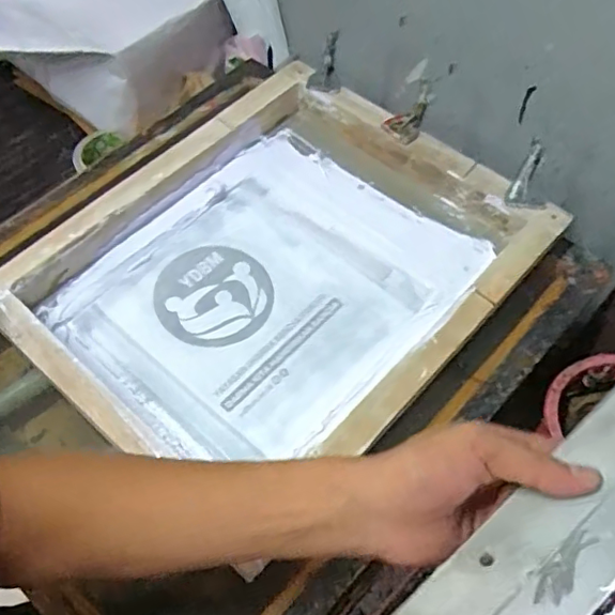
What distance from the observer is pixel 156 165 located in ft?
2.121

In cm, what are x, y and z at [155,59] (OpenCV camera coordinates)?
(-21.4, -34.2, 86.0)

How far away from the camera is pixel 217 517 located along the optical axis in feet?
1.128

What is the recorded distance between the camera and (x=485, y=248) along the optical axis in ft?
2.188

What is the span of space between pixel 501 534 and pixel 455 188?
1.410ft

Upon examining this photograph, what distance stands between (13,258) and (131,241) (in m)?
0.121

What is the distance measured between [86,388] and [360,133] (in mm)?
425

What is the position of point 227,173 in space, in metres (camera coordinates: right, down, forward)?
(-0.093, -0.148, 0.694)

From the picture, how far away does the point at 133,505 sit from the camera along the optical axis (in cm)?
34.0

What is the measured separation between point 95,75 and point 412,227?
49.9 centimetres

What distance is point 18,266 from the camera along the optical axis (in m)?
0.553

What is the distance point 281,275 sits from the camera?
2.064 feet

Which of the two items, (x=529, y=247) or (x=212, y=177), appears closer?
(x=529, y=247)

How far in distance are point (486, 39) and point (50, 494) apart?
67.0 cm

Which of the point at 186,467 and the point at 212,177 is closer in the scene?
the point at 186,467

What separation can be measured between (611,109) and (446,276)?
0.260m

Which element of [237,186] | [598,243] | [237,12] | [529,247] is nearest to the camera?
[529,247]

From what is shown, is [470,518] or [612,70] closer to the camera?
[470,518]

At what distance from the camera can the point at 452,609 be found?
0.317 m

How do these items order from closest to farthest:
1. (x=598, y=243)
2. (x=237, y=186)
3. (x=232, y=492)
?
(x=232, y=492), (x=237, y=186), (x=598, y=243)

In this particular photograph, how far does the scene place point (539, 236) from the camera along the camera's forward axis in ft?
2.076

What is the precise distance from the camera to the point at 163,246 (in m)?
0.636

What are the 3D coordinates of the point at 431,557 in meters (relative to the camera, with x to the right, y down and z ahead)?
(0.066, 0.138, 0.342)
